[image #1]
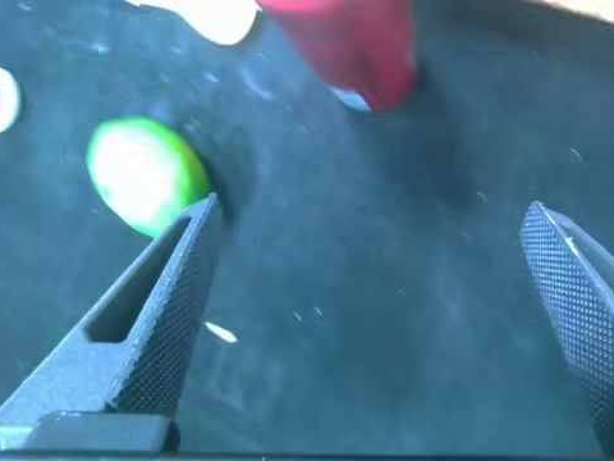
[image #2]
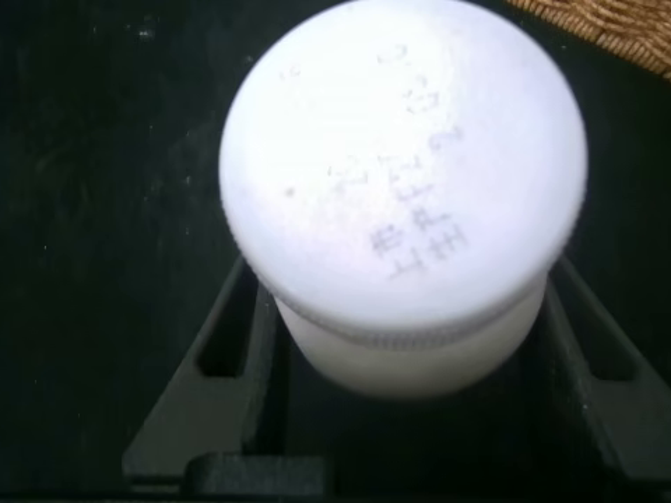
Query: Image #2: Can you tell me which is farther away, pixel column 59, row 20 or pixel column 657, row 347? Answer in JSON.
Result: {"result": "pixel column 59, row 20"}
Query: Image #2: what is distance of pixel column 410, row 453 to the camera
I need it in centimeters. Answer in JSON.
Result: {"result_cm": 17.6}
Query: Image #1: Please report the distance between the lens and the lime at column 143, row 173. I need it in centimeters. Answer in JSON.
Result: {"result_cm": 25.3}
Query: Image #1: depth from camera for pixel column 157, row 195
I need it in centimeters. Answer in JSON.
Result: {"result_cm": 25.3}
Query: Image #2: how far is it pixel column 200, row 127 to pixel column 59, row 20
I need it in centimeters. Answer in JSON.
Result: {"result_cm": 11.7}
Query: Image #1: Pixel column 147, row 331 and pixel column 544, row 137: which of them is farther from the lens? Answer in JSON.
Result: {"result": "pixel column 544, row 137"}
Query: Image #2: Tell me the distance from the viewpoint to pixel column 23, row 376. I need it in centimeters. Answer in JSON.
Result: {"result_cm": 21.8}
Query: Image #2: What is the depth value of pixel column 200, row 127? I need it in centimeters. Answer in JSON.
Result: {"result_cm": 23.0}
